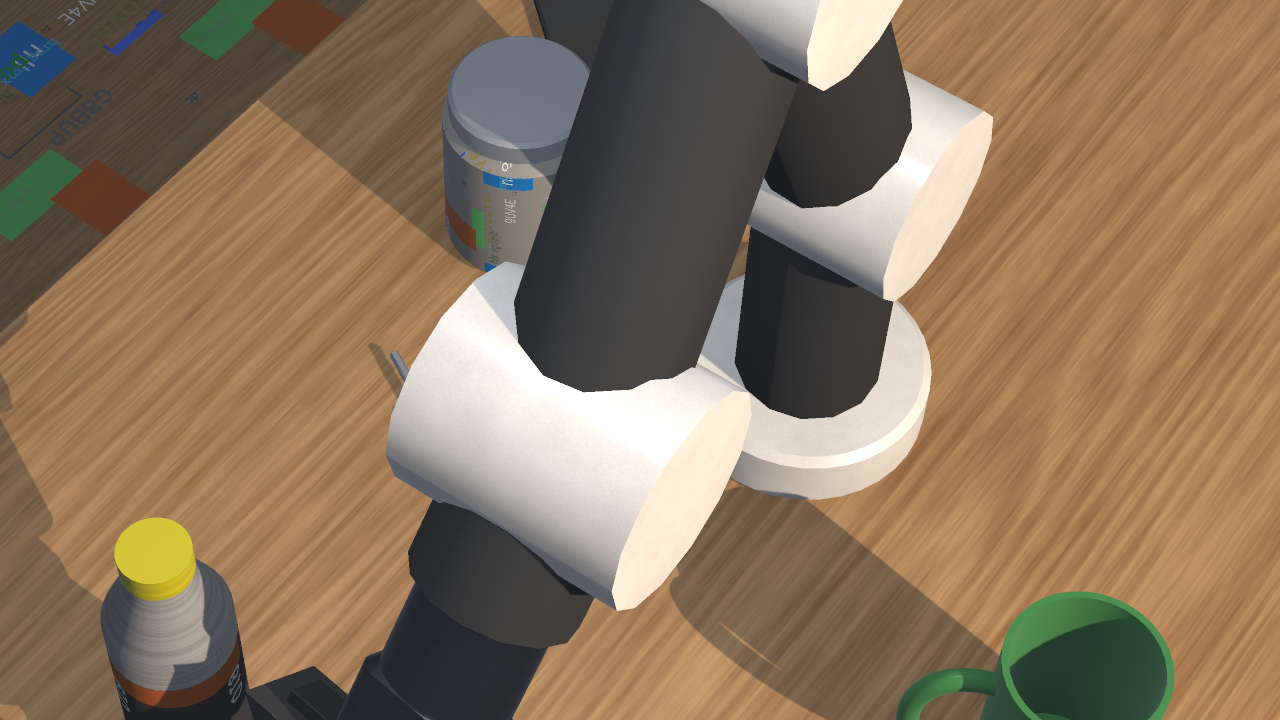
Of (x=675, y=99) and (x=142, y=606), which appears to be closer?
(x=675, y=99)

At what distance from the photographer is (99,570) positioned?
47.26 inches

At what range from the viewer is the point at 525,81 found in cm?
124.0

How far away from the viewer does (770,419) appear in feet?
4.001

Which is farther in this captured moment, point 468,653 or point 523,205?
point 523,205

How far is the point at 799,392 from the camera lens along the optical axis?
3.949ft

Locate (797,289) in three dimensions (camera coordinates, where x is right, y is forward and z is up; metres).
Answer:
(0.068, 1.143, 0.031)

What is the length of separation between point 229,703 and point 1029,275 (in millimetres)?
466

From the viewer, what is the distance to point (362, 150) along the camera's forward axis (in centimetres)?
134.7

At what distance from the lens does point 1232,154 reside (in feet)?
4.486

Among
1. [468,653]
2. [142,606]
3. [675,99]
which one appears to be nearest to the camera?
[675,99]

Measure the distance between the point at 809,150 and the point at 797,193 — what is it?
57mm

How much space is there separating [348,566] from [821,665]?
0.220 m

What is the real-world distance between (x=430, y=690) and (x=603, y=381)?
0.143 meters

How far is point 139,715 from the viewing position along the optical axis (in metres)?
1.085

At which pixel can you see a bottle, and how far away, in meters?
(172, 630), 1.036 meters

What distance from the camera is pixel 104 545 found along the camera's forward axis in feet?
3.963

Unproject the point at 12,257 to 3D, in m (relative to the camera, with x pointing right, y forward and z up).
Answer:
(-0.528, 2.216, 0.086)
